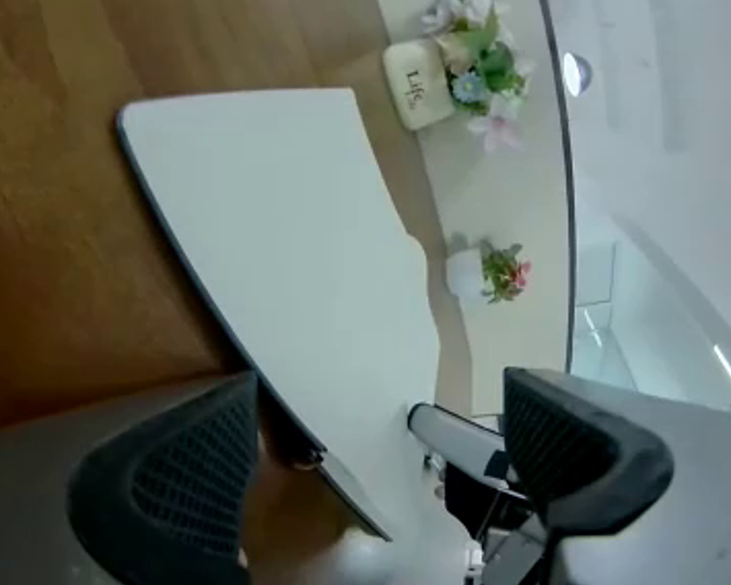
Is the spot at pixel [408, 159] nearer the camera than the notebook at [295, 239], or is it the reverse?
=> the notebook at [295, 239]
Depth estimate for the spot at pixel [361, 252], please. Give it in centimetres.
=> roughly 19.5 centimetres
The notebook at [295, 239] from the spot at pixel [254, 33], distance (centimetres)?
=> roughly 10.6 centimetres
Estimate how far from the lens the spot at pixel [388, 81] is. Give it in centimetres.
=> roughly 34.3 centimetres
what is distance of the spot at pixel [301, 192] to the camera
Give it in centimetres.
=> roughly 14.3 centimetres
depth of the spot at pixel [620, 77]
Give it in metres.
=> roughly 2.813 metres
